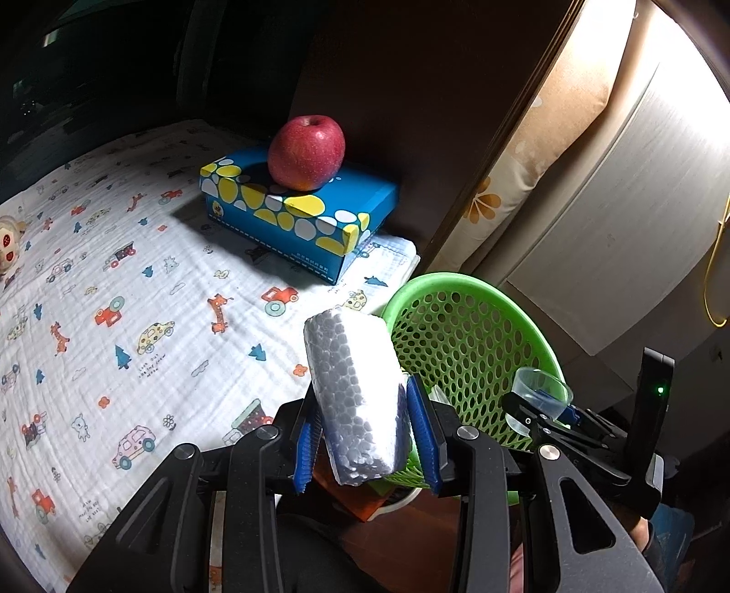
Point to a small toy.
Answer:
[9, 246]

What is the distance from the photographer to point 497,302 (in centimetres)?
35.1

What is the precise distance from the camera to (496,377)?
15.37 inches

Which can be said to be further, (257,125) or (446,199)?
(257,125)

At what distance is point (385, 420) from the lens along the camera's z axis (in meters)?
0.10

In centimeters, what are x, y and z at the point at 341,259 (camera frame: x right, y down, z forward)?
(-2.4, -5.5, 29.8)

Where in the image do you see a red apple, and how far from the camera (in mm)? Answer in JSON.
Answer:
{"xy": [305, 153], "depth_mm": 243}

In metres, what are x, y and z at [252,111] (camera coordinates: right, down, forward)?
(-0.274, -0.486, 0.519)

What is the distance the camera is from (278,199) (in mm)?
271

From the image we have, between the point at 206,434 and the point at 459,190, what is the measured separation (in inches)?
15.85

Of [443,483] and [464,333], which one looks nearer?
[443,483]

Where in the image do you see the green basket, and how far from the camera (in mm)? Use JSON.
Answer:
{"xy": [479, 292], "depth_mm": 348}

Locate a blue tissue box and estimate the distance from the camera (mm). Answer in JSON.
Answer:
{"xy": [296, 219], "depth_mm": 276}

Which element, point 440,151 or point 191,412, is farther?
point 440,151

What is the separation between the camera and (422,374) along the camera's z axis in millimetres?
485

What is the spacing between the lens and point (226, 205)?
0.31 m

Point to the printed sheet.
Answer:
[114, 283]

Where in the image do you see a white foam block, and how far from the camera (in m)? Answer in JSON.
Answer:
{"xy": [353, 397], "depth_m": 0.096}

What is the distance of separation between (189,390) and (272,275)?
0.16 meters

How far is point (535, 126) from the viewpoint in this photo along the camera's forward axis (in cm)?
42.3

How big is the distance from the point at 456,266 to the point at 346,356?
0.74 m

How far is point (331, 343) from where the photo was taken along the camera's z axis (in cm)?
10.9

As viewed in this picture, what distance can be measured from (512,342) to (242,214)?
0.40 meters
